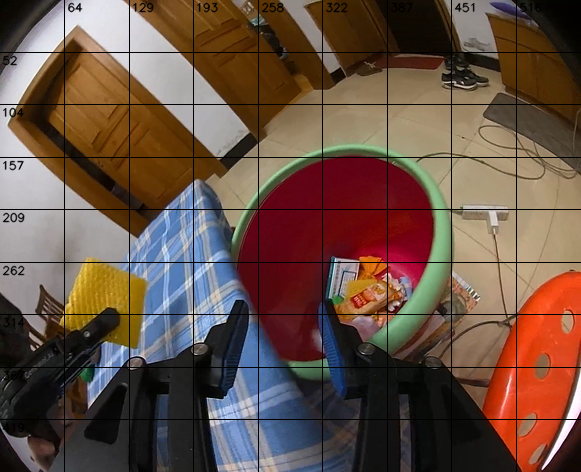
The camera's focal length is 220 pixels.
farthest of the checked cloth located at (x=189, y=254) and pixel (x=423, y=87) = pixel (x=423, y=87)
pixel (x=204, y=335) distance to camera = 181 mm
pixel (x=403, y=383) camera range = 63 mm
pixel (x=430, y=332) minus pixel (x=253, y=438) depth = 182 mm
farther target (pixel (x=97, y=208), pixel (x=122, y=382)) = pixel (x=97, y=208)
